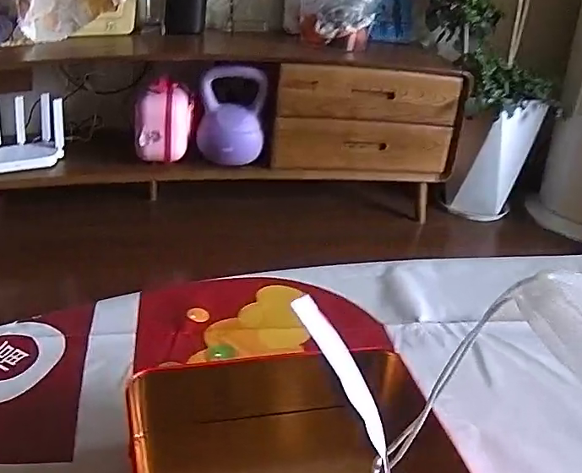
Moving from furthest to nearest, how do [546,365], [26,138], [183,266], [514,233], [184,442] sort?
[514,233] > [26,138] > [183,266] > [546,365] > [184,442]

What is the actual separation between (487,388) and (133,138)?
1.52m

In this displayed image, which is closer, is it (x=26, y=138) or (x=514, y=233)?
(x=26, y=138)

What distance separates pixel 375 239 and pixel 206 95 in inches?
23.68

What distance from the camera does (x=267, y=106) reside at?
164.4 cm

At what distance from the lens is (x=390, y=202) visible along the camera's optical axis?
192.0cm

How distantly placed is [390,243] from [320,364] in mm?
1340

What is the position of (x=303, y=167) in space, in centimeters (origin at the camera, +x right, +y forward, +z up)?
(3.1, 169.8, 18.5)

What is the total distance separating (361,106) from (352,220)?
0.34 metres

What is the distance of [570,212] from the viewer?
1.87 m

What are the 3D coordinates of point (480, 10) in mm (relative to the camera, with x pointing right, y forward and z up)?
(518, 1694, 670)

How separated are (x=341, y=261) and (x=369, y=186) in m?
0.44

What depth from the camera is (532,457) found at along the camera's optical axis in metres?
0.41

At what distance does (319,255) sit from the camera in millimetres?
1637

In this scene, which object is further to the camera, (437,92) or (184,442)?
(437,92)

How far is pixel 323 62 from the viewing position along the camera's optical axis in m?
1.57

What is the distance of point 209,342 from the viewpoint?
1.664ft

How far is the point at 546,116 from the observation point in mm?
1843

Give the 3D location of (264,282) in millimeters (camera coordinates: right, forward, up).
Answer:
(-25, 592, -43)

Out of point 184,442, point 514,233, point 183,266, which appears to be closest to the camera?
point 184,442

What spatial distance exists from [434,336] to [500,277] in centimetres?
14.6

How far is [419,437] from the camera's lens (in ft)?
1.23

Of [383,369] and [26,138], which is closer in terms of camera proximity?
[383,369]
